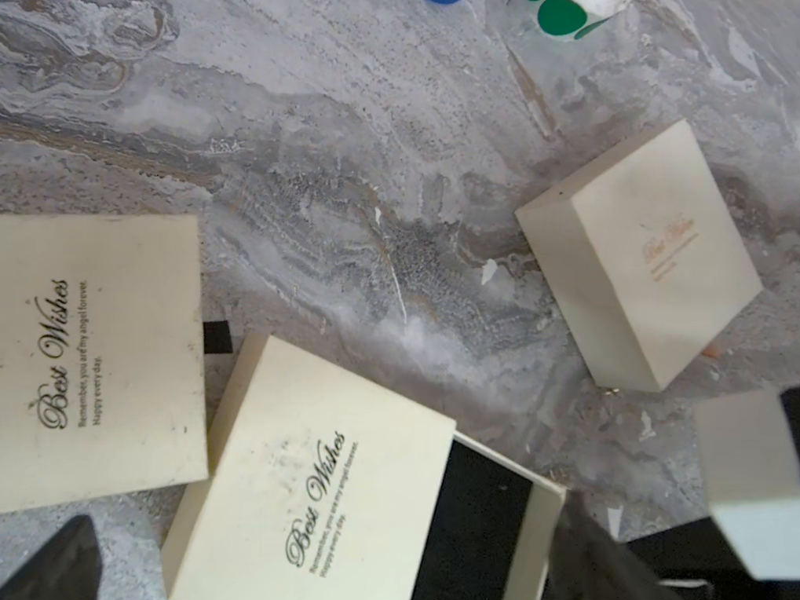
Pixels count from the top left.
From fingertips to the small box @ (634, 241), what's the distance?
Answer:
8.1 inches
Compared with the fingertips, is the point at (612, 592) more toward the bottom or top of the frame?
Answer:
bottom
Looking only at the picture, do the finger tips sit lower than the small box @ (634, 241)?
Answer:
yes
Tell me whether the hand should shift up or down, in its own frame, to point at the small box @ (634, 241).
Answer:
down
